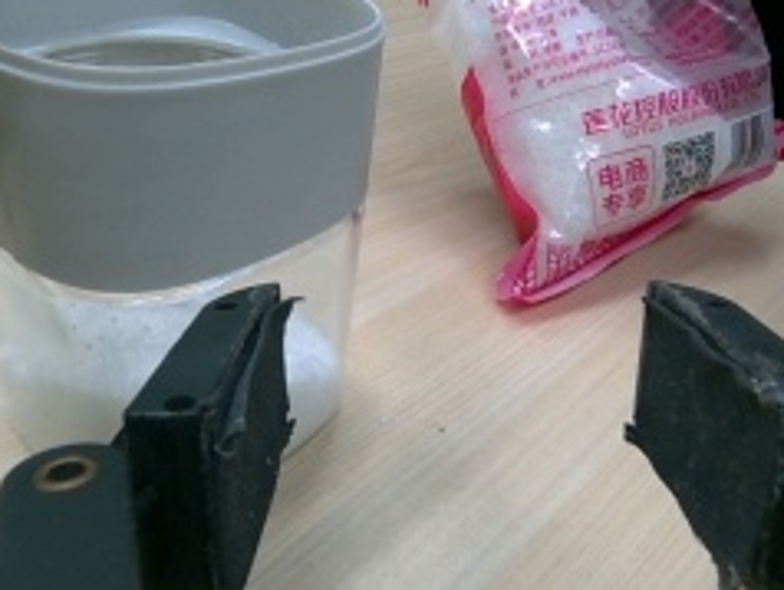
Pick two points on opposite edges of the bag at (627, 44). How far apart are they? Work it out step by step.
Actual span ≈ 10.9 cm
Endpoints: (464, 95), (750, 7)
Span in pixels = √((750 - 464)² + (95 - 7)²) = 299 px
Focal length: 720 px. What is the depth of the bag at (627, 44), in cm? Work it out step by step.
Depth = focal length · actual span / span in pixels = 720 · 10.9 / 299 = 26.2 cm
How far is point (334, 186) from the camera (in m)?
0.135
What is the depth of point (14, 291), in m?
0.128
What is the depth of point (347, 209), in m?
0.143
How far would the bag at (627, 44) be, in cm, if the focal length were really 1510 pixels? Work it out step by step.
Depth = focal length · actual span / span in pixels = 1510 · 10.9 / 299 = 55.0 cm
